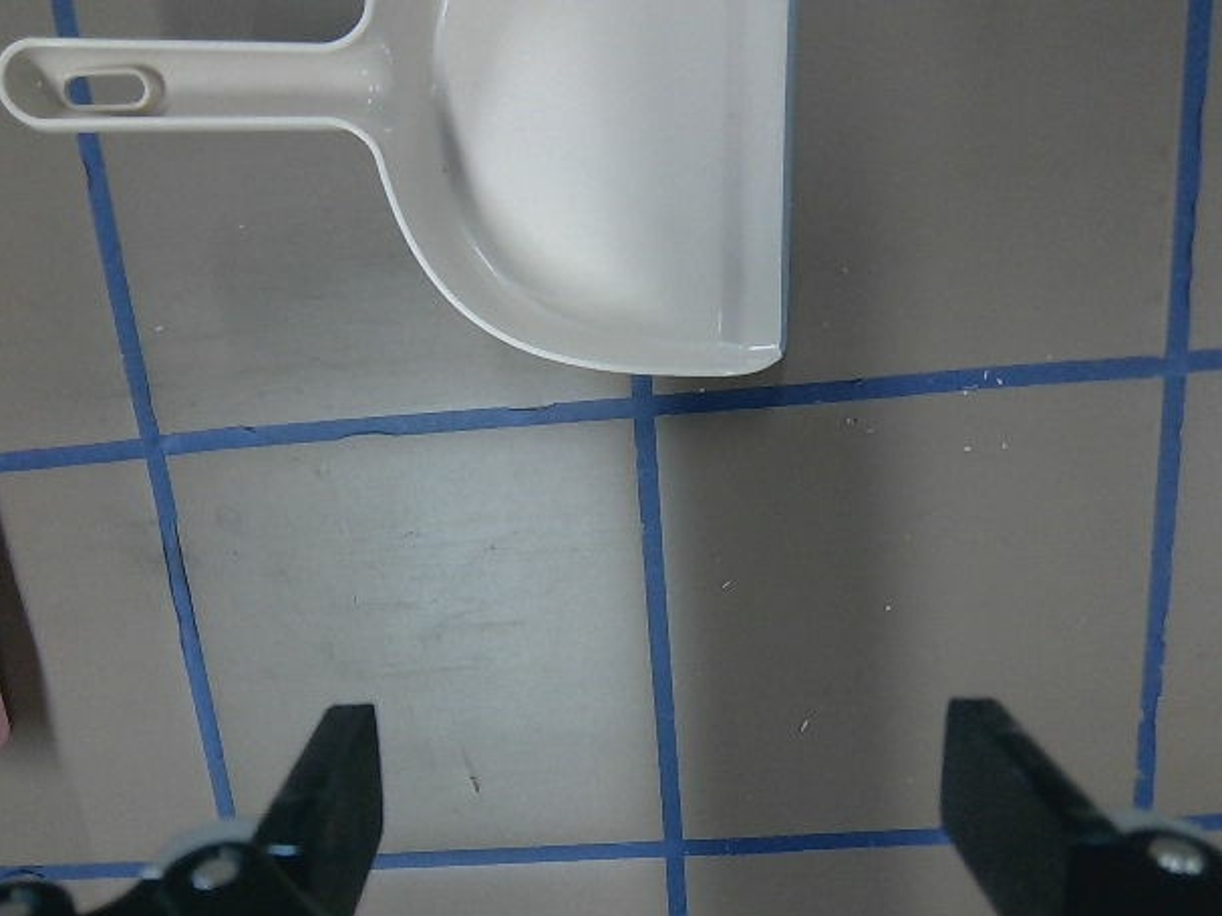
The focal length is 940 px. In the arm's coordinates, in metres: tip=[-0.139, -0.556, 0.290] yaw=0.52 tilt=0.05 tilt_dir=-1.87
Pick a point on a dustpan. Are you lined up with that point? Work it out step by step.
Dustpan: at (584, 156)
Where the gripper would land: (656, 414)
Error right in the image ≈ -0.031 m
Error up in the image ≈ 0.115 m
Image right, in the arm's axes = (cos(yaw), sin(yaw)) = (cos(0.52), sin(0.52)) = (0.868, 0.497)
Image up, in the arm's axes = (-sin(yaw), cos(yaw)) = (-0.497, 0.868)
Move = error right · image right + error up · image up = -0.031 · (0.868, 0.497) + 0.115 · (-0.497, 0.868) = (-0.084, 0.084) m
Target = tip + move = (-0.139, -0.556) + (-0.084, 0.084) = (-0.223, -0.472) m
Distance to move = √((-0.084)² + 0.084²) = 0.119 m
Lined up (within 0.02 m)? 0.119 ≥ 0.02, so no
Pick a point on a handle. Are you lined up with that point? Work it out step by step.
Handle: at (190, 85)
Where the gripper would land: (656, 414)
Error right in the image ≈ -0.168 m
Error up in the image ≈ 0.135 m
Image right, in the arm's axes = (cos(yaw), sin(yaw)) = (cos(0.52), sin(0.52)) = (0.868, 0.497)
Image up, in the arm's axes = (-sin(yaw), cos(yaw)) = (-0.497, 0.868)
Move = error right · image right + error up · image up = -0.168 · (0.868, 0.497) + 0.135 · (-0.497, 0.868) = (-0.213, 0.034) m
Target = tip + move = (-0.139, -0.556) + (-0.213, 0.034) = (-0.352, -0.522) m
Distance to move = √((-0.213)² + 0.034²) = 0.216 m
Lined up (within 0.02 m)? 0.216 ≥ 0.02, so no
